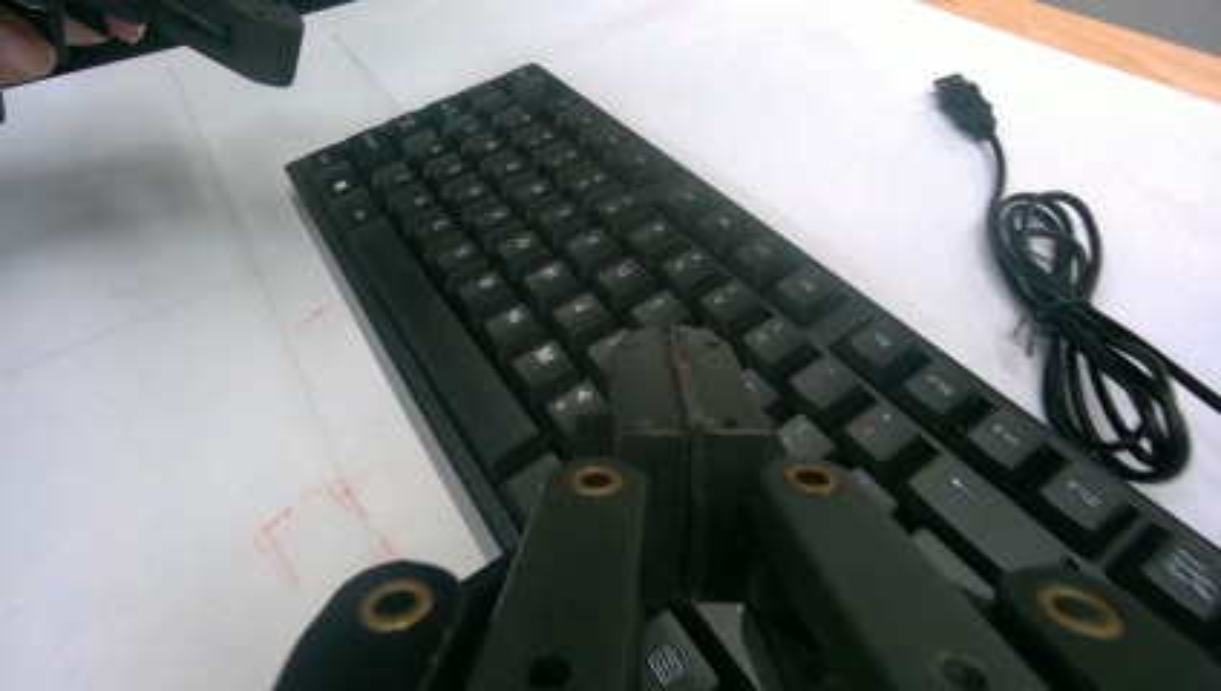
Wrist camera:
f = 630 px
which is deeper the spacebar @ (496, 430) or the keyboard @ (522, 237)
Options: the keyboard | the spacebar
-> the keyboard
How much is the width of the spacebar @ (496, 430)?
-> 0.018 meters
